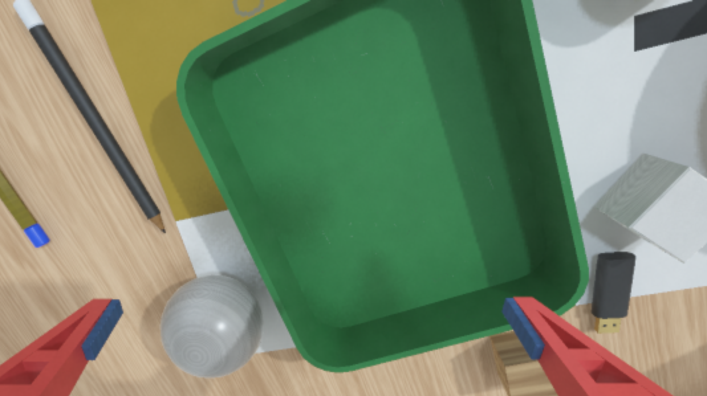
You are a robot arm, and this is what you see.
### Tell me the distance from the viewpoint to the spot at pixel <527, 358>. In mm, please. Leave out the unit.
249

### In the image from the wrist camera, what shift lines the gripper up on the ball, in mm?
54 left, 86 down

### Is the pen located at <88, 109> less than 100 millimetres from the gripper's fingertips?
no

### Do we move right or left to line up with the tray located at <390, 170>?
right

### What's the camera depth reading for the cube located at <669, 205>, in mm? Leave out the unit.
200

### sideways and vertical correction to aim the gripper at the block located at <520, 372>, in mm?
122 right, 122 down

### How far are you from the USB stick? Measure from the fingertips. In mm, please. Leave out the unit.
220

### Teleop question: on the wrist feed, do I drive up or down to aim at the spot at pixel <563, 20>?
up

